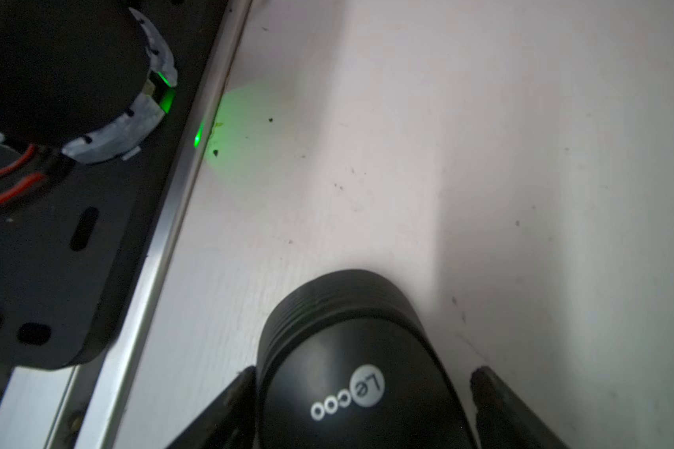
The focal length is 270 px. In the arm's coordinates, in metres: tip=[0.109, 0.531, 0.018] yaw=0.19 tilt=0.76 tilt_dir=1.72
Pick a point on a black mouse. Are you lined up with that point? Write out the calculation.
Black mouse: at (351, 389)
Where the gripper would land if lowered straight down: (369, 380)
Gap right in the picture ≈ -0.006 m
Gap up in the picture ≈ 0.004 m
Picture right, in the arm's axes = (cos(yaw), sin(yaw)) = (cos(0.19), sin(0.19)) = (0.982, 0.189)
Picture up, in the arm's axes = (-sin(yaw), cos(yaw)) = (-0.189, 0.982)
Move = gap right * picture right + gap up * picture up = -0.006 * (0.982, 0.189) + 0.004 * (-0.189, 0.982) = (-0.007, 0.003) m
Target = tip + move = (0.109, 0.531) + (-0.007, 0.003) = (0.102, 0.534) m
Length of the move = sqrt((-0.007)^2 + 0.003^2) = 0.008 m
Lined up (within 0.02 m)? 0.008 < 0.02, so yes
